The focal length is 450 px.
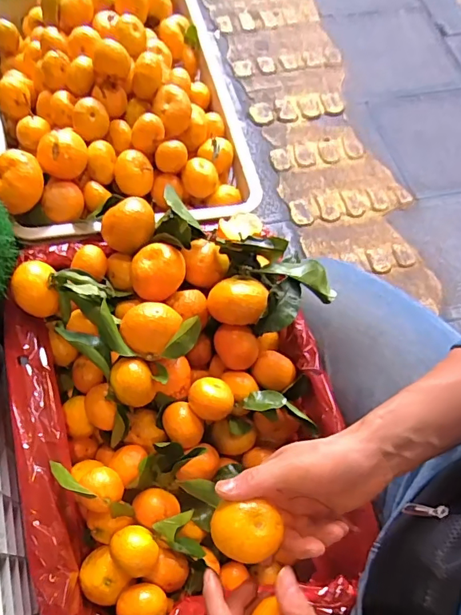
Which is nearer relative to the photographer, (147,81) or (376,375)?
(376,375)

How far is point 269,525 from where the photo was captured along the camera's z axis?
31.6 cm

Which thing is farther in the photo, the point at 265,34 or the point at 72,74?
the point at 265,34

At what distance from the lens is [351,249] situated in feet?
3.379

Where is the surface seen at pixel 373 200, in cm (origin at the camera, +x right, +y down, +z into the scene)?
(29.0, -19.2, 111.9)

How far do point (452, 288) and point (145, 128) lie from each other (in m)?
0.699

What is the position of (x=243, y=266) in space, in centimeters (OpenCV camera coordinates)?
(1.0, -3.4, 56.6)

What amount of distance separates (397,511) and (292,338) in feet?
0.762

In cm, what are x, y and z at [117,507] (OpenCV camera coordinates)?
(-12.6, 22.5, 45.4)

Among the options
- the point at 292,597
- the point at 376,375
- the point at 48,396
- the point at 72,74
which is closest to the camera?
the point at 292,597

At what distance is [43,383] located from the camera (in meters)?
0.484

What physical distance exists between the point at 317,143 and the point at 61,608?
1105 mm

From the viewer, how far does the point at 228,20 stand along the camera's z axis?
140.1 cm

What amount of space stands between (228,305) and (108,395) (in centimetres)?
16.8

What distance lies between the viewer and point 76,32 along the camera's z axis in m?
0.678

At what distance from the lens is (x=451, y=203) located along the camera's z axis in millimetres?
1178

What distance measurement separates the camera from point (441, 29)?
1.530 metres

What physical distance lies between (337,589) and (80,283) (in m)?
0.432

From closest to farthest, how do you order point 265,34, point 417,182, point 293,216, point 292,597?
point 292,597, point 293,216, point 417,182, point 265,34

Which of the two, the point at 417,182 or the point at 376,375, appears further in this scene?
the point at 417,182

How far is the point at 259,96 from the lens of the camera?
126.2 centimetres

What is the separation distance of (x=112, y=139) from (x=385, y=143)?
29.90 inches

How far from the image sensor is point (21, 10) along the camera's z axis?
82.3 centimetres
